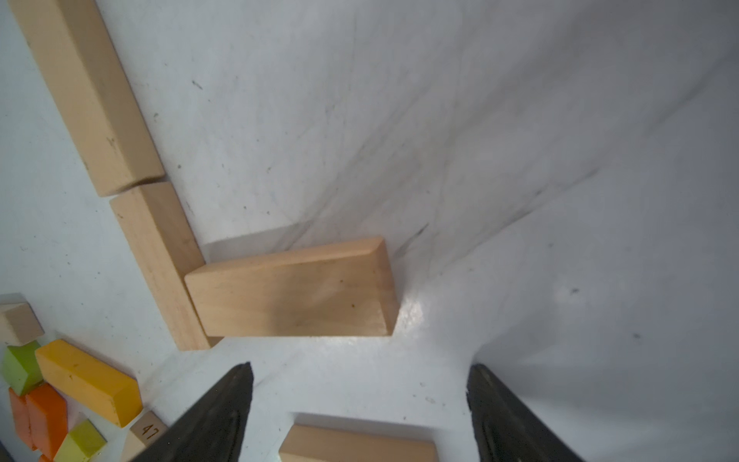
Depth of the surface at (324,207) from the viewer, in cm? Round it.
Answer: Approx. 10 cm.
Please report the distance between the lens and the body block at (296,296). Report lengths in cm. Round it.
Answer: Approx. 9 cm.
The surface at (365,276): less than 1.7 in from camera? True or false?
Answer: False.
